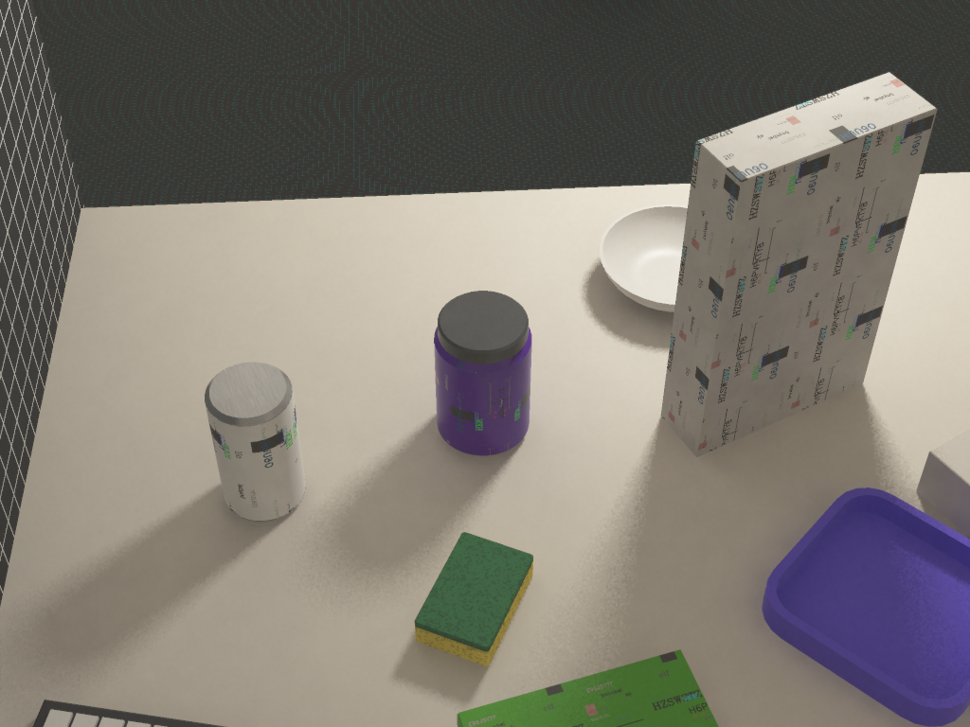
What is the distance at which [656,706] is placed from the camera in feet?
3.324

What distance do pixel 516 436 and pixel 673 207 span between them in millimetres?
314

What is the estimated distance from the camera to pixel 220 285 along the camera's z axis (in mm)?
1352

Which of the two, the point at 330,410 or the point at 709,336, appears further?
the point at 330,410

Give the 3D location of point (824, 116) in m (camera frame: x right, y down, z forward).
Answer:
(0.245, -0.178, 1.048)

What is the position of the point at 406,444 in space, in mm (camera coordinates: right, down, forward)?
(-65, 68, 1215)

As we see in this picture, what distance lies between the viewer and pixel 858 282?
115.5cm

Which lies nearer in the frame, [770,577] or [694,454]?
[770,577]

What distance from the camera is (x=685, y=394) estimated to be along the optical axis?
3.878 ft

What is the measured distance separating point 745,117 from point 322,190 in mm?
872

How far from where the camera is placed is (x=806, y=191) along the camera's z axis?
3.417ft

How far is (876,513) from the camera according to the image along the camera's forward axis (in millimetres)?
1158

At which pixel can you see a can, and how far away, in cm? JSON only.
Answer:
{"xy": [256, 440], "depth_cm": 108.4}

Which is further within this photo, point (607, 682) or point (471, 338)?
point (471, 338)

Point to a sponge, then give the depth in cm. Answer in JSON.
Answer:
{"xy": [474, 598], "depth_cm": 107.4}

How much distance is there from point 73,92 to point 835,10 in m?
1.661

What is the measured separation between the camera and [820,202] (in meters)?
1.059

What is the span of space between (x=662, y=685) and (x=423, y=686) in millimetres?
172

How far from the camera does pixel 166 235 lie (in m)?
1.403
